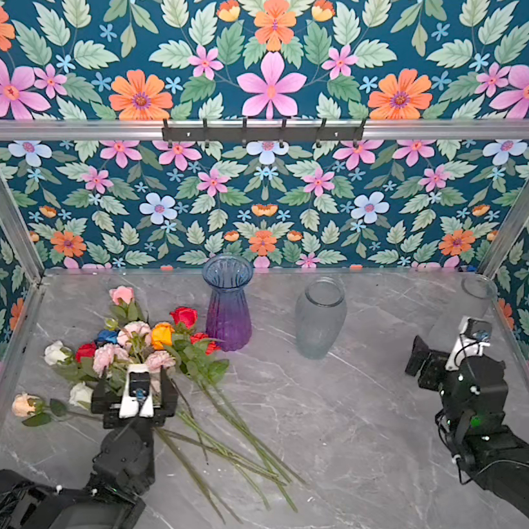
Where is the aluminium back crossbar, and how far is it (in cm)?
(269, 132), 94.3 cm
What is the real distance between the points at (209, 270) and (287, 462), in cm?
40.4
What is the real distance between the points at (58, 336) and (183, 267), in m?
0.355
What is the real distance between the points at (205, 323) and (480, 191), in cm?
69.9
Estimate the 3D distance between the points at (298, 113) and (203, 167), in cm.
23.0
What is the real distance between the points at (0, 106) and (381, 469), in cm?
101.7
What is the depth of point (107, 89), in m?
0.890
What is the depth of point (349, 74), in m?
0.875
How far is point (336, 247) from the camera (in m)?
1.204
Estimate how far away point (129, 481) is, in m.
0.682
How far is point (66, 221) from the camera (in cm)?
113.5
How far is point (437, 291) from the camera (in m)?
1.187
